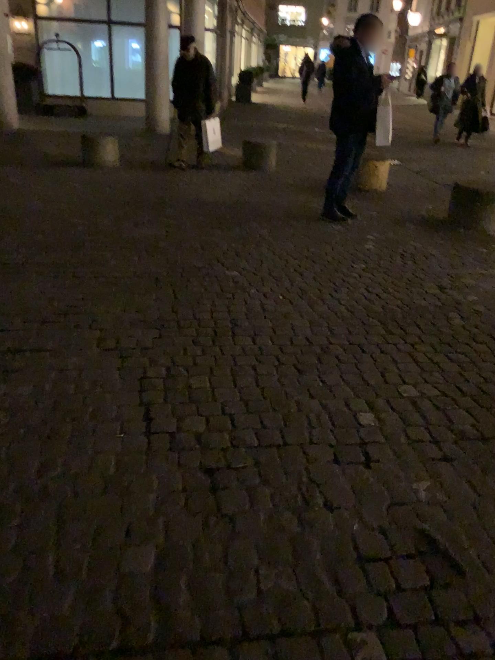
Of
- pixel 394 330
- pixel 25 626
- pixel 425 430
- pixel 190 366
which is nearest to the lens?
pixel 25 626

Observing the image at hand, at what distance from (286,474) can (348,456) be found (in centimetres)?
26

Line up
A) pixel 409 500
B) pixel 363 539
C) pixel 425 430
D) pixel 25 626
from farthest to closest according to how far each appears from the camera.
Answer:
1. pixel 425 430
2. pixel 409 500
3. pixel 363 539
4. pixel 25 626

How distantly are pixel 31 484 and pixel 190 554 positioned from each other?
1.95ft

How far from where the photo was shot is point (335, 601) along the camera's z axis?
143 cm

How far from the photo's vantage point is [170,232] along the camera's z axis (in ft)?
15.3

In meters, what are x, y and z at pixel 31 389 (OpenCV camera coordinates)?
(-0.91, 0.28, 2.30)

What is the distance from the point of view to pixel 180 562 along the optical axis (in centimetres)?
151

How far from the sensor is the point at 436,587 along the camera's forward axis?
1.49 m

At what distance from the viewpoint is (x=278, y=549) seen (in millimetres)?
1575

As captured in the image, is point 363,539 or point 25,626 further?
point 363,539

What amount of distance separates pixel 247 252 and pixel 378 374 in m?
1.92

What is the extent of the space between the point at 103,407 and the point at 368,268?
8.22 ft

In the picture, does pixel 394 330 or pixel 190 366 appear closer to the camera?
pixel 190 366

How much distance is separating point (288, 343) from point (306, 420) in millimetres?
694

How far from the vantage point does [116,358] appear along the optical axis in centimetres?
257

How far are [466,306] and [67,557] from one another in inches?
110

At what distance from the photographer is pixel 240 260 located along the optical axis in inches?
160

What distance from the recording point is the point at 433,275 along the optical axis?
3980 millimetres

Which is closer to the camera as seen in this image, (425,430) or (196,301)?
(425,430)

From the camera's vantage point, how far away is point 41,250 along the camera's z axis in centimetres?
403

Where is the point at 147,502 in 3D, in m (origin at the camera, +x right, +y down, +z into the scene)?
(-0.31, 0.57, 1.72)

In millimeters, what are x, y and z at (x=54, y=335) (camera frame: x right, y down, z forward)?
(-973, 63, 2766)
